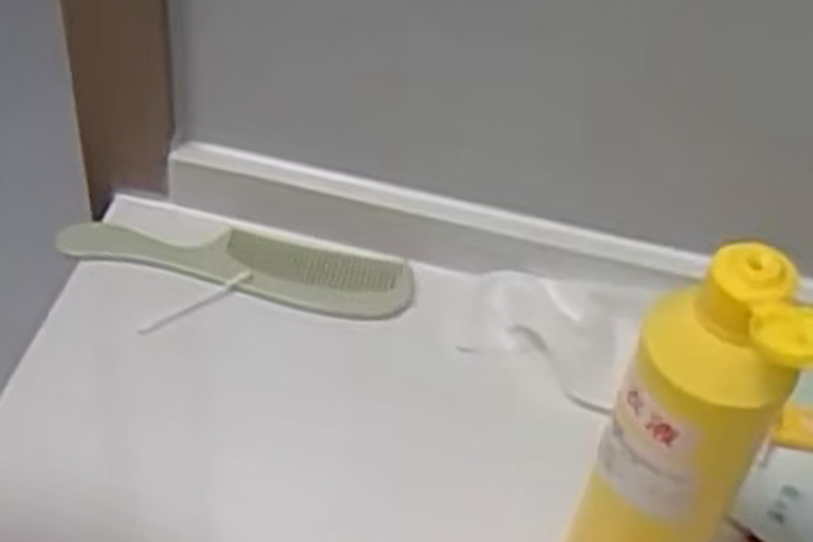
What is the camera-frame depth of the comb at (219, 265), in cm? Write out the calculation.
Opposite edges: (66, 228), (412, 298)
Physical span parallel to the image plane ~ 21.0 cm
Span in pixels = sqrt((412 - 66)**2 + (298 - 228)**2) = 353 px
Focal length ~ 1220 px
Depth = focal length * physical span / span in pixels = 1220 * 21.0 / 353 = 72.6 cm
